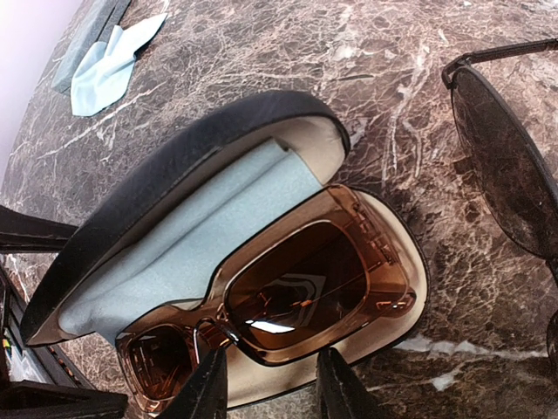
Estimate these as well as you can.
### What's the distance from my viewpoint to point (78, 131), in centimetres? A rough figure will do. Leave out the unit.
27

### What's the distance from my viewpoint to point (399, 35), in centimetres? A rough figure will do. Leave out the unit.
13

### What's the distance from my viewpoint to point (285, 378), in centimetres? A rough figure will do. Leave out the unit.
10

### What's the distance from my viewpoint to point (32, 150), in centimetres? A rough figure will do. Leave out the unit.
36

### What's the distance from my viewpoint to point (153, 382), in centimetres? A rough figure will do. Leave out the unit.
11

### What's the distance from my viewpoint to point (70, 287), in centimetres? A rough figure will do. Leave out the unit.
7

